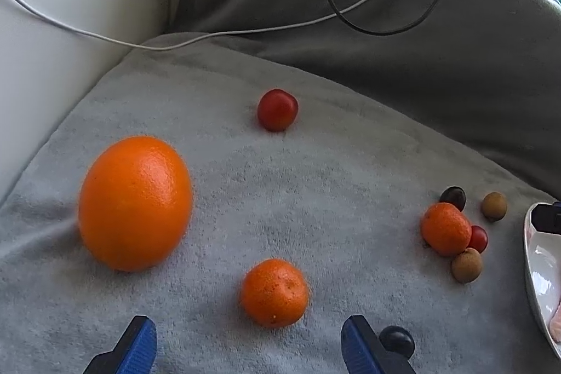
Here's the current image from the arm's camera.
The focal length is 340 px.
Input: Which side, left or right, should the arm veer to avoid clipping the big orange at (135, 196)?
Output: right
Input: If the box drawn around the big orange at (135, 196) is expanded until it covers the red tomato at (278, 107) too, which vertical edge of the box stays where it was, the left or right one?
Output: left
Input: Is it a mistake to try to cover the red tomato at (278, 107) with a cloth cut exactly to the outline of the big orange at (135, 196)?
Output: no
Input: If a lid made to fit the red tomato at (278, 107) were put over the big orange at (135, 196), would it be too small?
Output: yes
